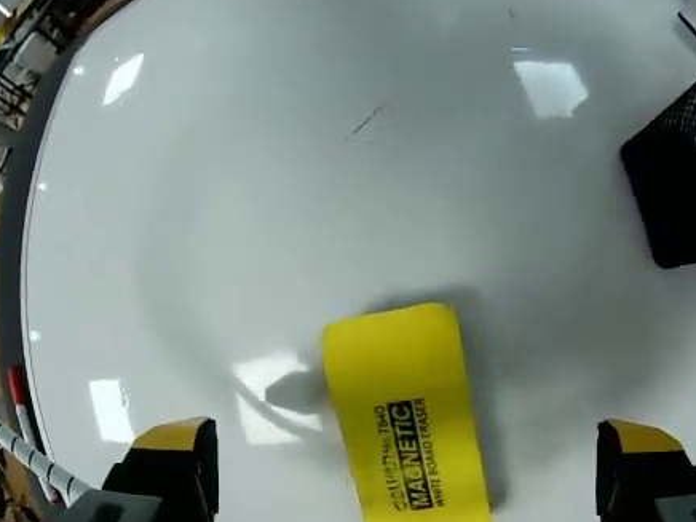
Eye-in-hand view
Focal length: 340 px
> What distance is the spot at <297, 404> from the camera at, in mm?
The distance from the camera to the spot at <297, 404> is 140 mm.
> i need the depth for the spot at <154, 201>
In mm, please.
The camera sees the spot at <154, 201> at a depth of 176 mm.
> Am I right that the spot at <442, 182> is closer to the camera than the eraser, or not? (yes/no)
No
